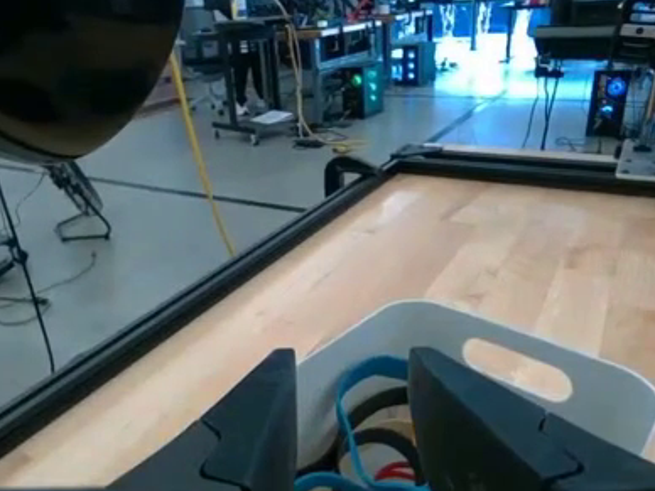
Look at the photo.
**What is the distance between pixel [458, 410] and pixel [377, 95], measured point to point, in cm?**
526.8 centimeters

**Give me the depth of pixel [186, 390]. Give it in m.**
0.367 meters

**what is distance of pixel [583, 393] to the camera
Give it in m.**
0.258 meters

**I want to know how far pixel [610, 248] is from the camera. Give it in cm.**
54.3 centimeters

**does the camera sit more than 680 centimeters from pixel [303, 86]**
no

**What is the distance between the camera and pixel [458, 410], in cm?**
8.0 centimeters

